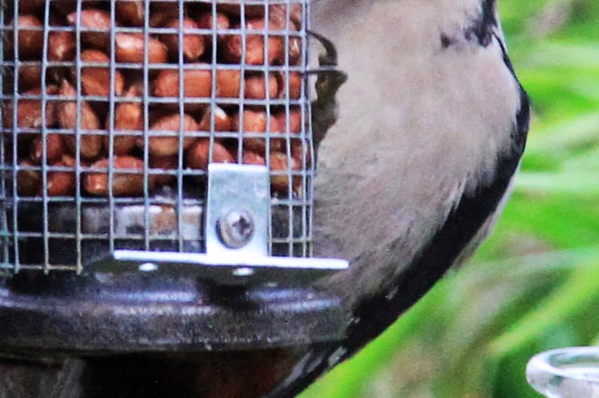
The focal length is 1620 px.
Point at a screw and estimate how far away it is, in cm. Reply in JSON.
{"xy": [235, 228], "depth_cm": 30.0}
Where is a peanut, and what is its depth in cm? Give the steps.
Location: (86, 123)
Edges: (62, 81), (92, 157)
Size in pixels = √((92 - 62)² + (157 - 81)²) = 82 px
Real size ≈ 1.6 cm
Distance from the camera = focal length · real size / size in pixels = 1620 · 1.6 / 82 = 31.6 cm
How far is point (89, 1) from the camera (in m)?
0.314
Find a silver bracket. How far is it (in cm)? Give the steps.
Location: (231, 239)
Edges: (89, 267), (346, 260)
Size in pixels = √((346 - 89)² + (267 - 260)²) = 257 px
Real size ≈ 4.7 cm
Distance from the camera = focal length · real size / size in pixels = 1620 · 4.7 / 257 = 29.6 cm
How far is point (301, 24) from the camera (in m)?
0.337
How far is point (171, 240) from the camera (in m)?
0.304
